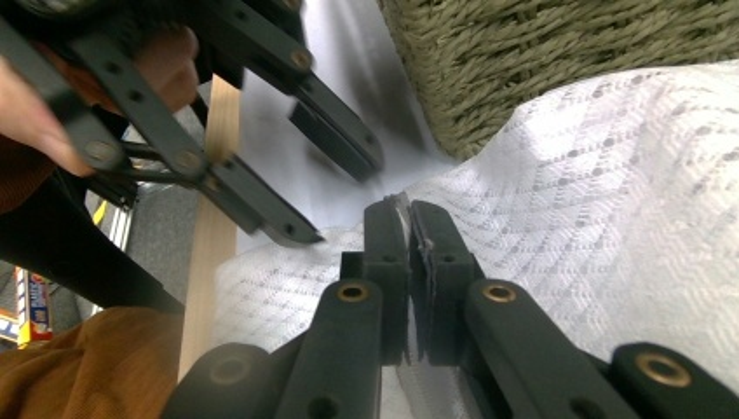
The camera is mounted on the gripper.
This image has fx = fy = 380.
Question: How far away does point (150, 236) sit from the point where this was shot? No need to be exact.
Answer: I'd estimate 118 cm.

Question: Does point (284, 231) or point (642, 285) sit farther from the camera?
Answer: It would be point (284, 231).

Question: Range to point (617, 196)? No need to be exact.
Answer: Roughly 11 cm from the viewpoint.

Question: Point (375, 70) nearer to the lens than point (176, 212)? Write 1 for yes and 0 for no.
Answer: 1

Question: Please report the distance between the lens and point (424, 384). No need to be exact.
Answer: 10 cm.

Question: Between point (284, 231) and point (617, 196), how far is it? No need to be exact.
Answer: 11 cm

